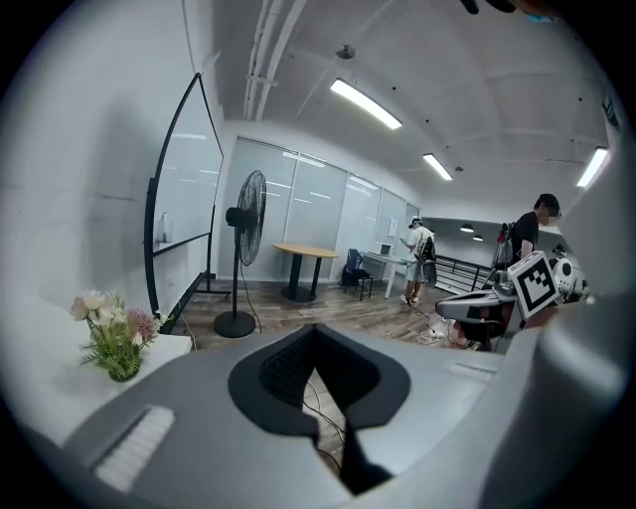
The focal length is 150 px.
Input: which is nearer, point (x=311, y=240) or point (x=406, y=325)
Output: Point (x=406, y=325)
Input: which is nearer, point (x=402, y=314) or point (x=279, y=283)
Output: Point (x=402, y=314)
Input: which is nearer, point (x=414, y=289) or point (x=408, y=204)
Output: Point (x=414, y=289)
Input: I want to know how far point (x=279, y=283) is from point (x=311, y=240).
Output: 103 cm
Input: Quick one: depth of point (x=323, y=162)?
Output: 269 cm
Input: I'm wondering how far point (x=408, y=204) is from point (x=323, y=162).
Output: 314 cm
